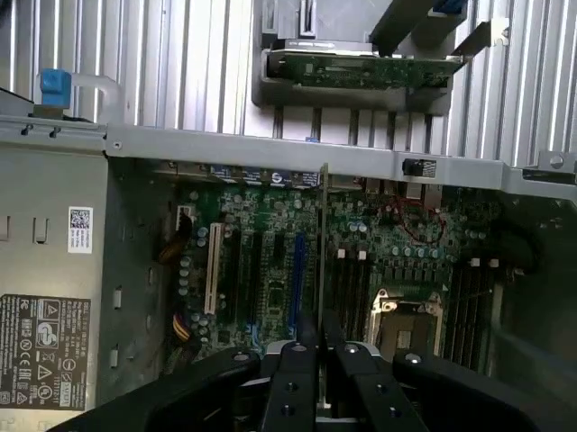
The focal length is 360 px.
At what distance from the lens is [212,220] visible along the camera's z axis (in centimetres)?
34.6

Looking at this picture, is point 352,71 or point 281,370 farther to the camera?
point 352,71

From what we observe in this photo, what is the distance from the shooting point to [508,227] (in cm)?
35.5

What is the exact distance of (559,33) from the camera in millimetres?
381

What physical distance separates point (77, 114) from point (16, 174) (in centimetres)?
18.4

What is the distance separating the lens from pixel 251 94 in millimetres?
358

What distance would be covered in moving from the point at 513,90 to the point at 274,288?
0.333 m

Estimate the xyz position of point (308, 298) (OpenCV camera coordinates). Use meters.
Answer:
(0.021, 0.078, 0.356)

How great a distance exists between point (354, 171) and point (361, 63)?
5.57 inches

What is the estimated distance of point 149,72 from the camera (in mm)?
349

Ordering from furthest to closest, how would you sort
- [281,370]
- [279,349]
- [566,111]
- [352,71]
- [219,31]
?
[566,111] → [219,31] → [352,71] → [279,349] → [281,370]

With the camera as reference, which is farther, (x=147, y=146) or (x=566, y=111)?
(x=566, y=111)

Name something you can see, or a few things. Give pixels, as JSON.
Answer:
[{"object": "ram", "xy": [323, 243]}]

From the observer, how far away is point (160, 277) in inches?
12.53

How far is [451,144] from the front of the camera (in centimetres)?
37.7

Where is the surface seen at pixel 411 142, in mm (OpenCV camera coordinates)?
(131, -82, 374)

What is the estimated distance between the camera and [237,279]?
350mm

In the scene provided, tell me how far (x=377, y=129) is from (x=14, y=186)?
12.27 inches
